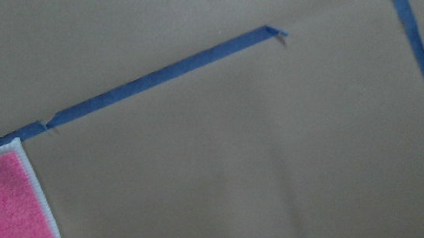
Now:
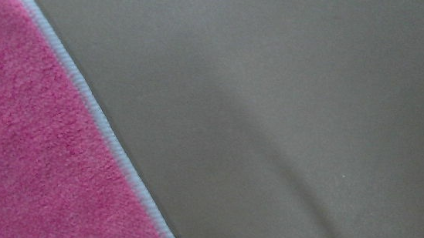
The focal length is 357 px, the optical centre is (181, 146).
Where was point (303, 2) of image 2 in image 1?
[209, 200]
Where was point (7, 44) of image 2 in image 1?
[9, 192]
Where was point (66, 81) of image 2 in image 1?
[44, 224]
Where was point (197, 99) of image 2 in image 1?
out of view
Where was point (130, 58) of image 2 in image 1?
[88, 216]
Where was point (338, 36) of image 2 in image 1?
[228, 227]
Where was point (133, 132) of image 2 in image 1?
out of view
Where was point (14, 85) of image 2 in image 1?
[10, 220]
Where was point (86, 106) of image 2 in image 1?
out of view
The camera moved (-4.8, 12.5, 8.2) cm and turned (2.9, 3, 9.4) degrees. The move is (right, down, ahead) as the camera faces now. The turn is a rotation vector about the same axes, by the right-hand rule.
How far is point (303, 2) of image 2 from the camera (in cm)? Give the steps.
Same point in image 1: (209, 200)
Lens distortion: small
With the camera's turn undone = (209, 200) rotated by (-2.9, -3, -9.4) degrees = (200, 215)
Parallax in y = 215 - 2 = 213 px
Pixels from centre = 215 - 146 = 69 px
Depth = (focal length × move down - pixels from centre × move ahead) / parallax = (357 × 12.5 - 69 × 8.2) / 213 = (4462.5 - 565.8) / 213 = 3896.7 / 213 = 18.3 cm
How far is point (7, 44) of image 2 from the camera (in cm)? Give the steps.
Same point in image 1: (9, 192)
Lens distortion: small
With the camera's turn undone = (9, 192) rotated by (-2.9, -3, -9.4) degrees = (-5, 242)
Parallax in y = 242 - 44 = 198 px
Pixels from centre = 242 - 146 = 96 px
Depth = (focal length × move down - pixels from centre × move ahead) / parallax = (357 × 12.5 - 96 × 8.2) / 198 = (4462.5 - 787.2) / 198 = 3675.3 / 198 = 18.6 cm
